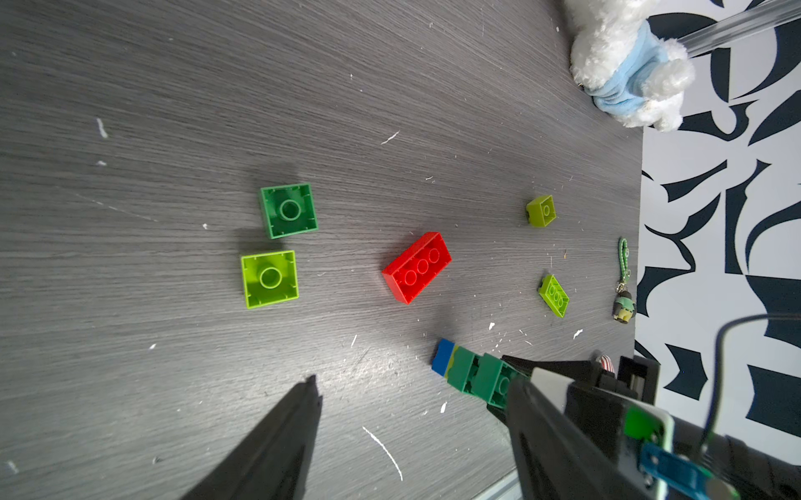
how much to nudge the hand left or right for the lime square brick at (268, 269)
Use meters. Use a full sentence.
The lateral move that lines the hand up with the lime square brick at (268, 269) is 0.091 meters to the left.
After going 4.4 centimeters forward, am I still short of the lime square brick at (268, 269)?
yes
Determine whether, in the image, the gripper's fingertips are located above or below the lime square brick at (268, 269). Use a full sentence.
In the image, the gripper's fingertips are below the lime square brick at (268, 269).
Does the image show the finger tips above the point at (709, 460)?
Yes.
